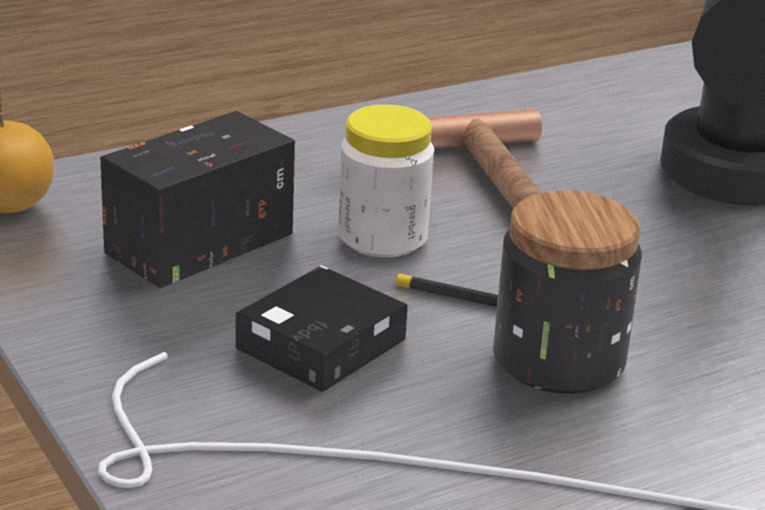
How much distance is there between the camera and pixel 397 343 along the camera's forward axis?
1060 millimetres

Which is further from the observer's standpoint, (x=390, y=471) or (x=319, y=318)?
(x=319, y=318)

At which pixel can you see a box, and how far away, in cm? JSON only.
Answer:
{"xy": [321, 327], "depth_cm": 102.2}

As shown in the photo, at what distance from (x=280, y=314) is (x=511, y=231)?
15.6cm

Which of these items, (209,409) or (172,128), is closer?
(209,409)

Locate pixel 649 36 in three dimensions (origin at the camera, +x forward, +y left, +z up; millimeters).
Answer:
(3520, -576, 471)

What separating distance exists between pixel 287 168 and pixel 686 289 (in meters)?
0.29

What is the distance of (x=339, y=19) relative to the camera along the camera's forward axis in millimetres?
3517

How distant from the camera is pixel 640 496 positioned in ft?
3.05

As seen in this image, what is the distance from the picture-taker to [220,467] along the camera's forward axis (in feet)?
3.08

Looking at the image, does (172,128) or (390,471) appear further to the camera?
(172,128)

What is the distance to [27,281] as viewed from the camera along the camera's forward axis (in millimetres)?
1109

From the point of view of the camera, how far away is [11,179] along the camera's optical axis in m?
1.15

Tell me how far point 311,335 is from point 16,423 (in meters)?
1.26

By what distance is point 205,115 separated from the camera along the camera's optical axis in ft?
10.03

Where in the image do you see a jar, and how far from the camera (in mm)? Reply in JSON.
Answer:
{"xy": [567, 291], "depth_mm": 979}

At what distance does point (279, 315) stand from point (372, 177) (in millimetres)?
142

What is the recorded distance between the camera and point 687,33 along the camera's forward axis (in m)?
3.54

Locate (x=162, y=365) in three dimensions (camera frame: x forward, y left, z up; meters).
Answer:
(1.028, 0.138, -0.069)
